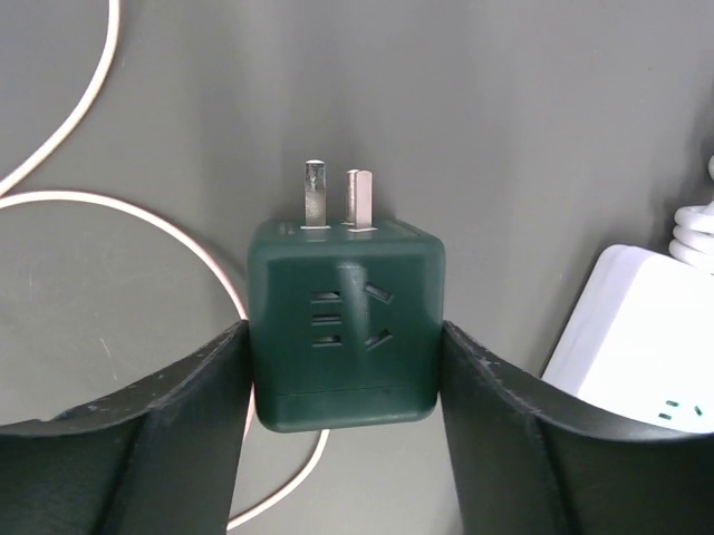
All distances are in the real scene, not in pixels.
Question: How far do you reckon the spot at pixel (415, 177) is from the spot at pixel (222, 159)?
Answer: 7.3 centimeters

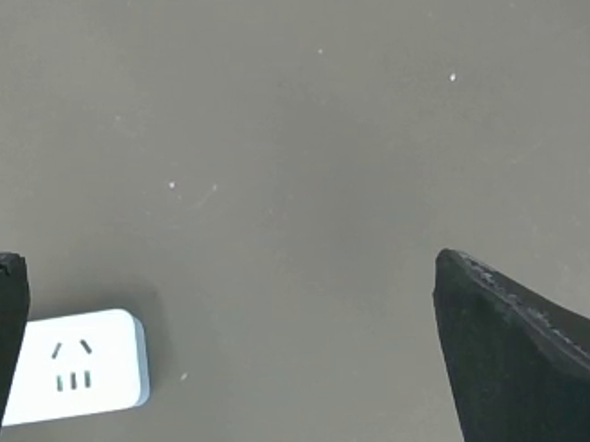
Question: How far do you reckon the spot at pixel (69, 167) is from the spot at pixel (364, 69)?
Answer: 15.7 centimeters

